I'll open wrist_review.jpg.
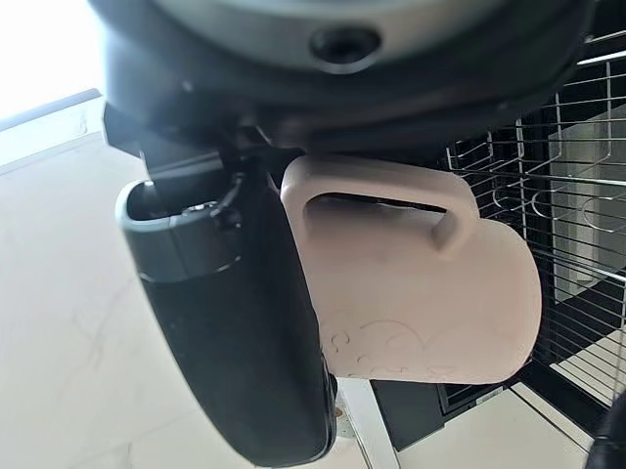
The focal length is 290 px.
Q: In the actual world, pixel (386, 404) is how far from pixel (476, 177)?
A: 362 millimeters
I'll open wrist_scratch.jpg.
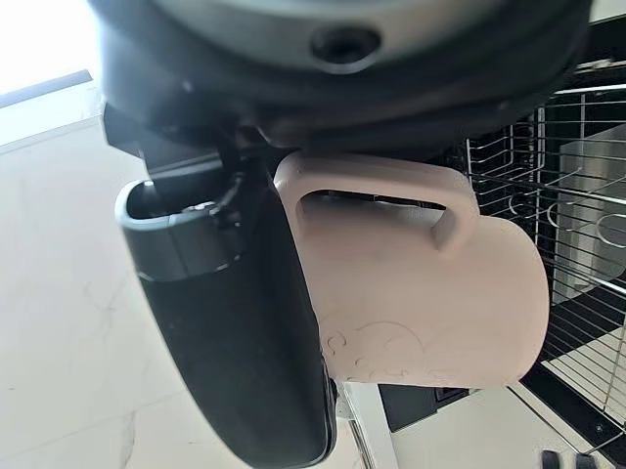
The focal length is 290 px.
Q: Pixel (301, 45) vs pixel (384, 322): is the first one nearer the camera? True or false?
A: true
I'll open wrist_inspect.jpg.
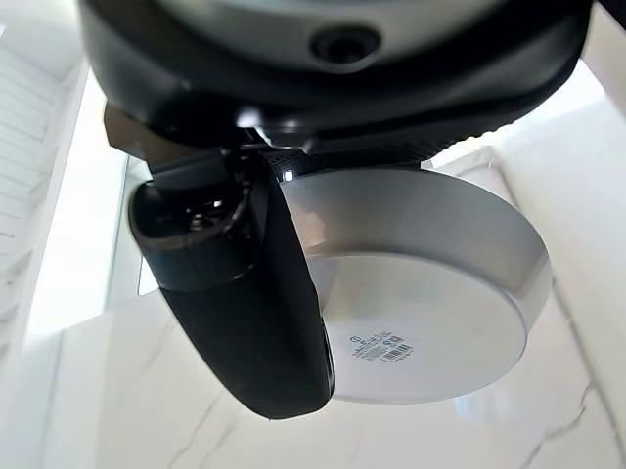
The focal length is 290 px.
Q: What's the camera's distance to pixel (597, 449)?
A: 543 millimeters
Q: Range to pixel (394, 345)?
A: 150 millimeters
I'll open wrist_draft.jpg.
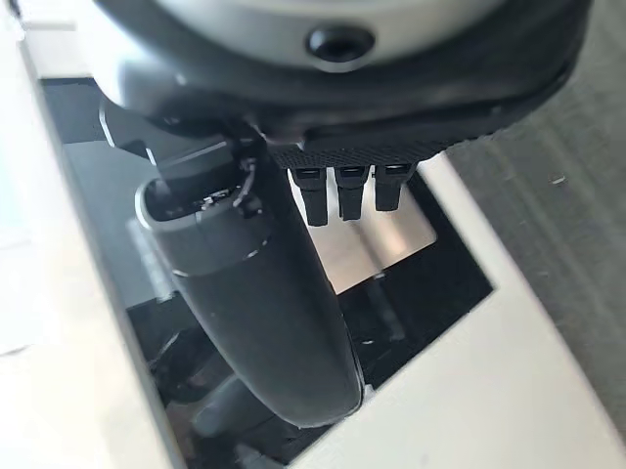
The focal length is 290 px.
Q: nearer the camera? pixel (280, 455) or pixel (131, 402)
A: pixel (131, 402)
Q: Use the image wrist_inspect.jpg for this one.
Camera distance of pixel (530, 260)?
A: 123 millimeters
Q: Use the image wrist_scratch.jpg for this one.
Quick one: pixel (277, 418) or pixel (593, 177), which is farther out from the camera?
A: pixel (593, 177)
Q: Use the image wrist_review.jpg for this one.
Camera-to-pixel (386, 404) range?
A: 465 millimeters
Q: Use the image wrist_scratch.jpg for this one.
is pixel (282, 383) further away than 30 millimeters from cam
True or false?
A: true
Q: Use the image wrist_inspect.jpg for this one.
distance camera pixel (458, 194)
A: 114 millimeters
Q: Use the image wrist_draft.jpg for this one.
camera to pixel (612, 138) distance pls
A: 476 millimeters
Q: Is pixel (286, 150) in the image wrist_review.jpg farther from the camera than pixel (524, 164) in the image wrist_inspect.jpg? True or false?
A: false
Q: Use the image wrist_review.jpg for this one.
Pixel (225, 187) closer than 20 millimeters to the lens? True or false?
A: false
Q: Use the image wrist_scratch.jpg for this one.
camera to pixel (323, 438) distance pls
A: 74 millimeters
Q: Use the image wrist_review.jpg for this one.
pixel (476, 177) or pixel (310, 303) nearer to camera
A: pixel (310, 303)
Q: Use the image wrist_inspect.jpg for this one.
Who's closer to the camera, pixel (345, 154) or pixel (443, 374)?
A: pixel (345, 154)
